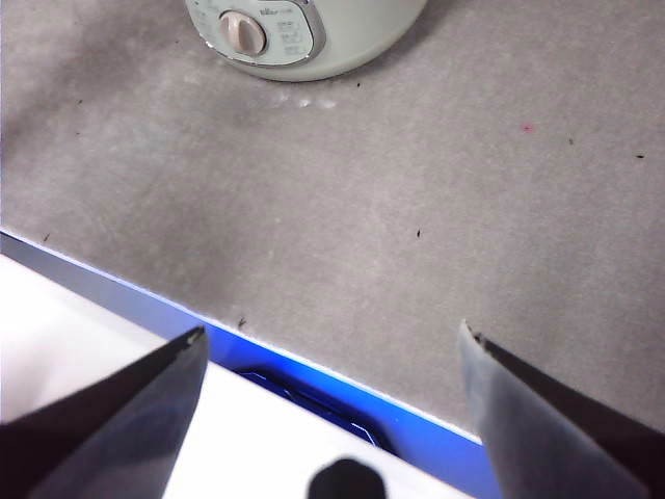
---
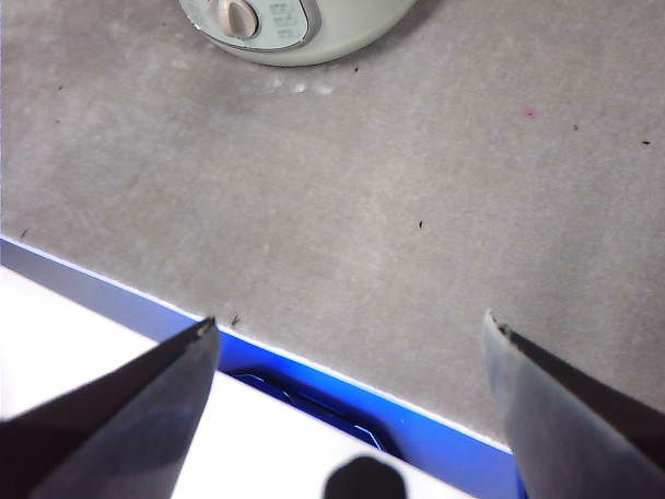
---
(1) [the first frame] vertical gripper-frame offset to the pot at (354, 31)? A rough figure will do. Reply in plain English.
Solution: Estimate: 10 cm up.
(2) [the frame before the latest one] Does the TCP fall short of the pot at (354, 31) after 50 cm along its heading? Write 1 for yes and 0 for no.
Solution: 0
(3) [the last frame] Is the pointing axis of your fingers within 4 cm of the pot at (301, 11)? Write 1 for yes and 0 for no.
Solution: 0
